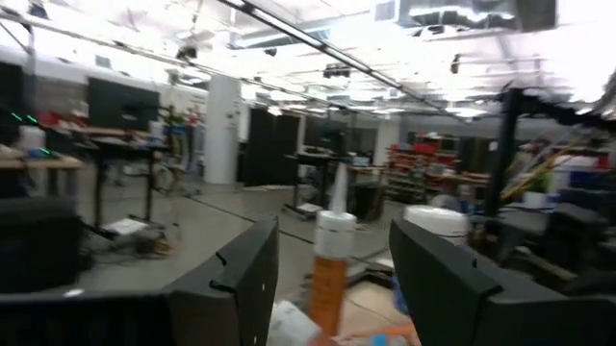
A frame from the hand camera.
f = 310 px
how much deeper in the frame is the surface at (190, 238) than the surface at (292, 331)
roughly 9.5 feet
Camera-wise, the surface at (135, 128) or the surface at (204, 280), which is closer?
the surface at (204, 280)
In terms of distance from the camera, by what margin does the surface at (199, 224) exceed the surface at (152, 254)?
roughly 3.2 feet
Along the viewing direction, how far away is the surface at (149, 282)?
roughly 7.6 feet
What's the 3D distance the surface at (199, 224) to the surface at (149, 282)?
roughly 4.8 feet
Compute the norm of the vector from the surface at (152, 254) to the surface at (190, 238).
roughly 1.6 feet
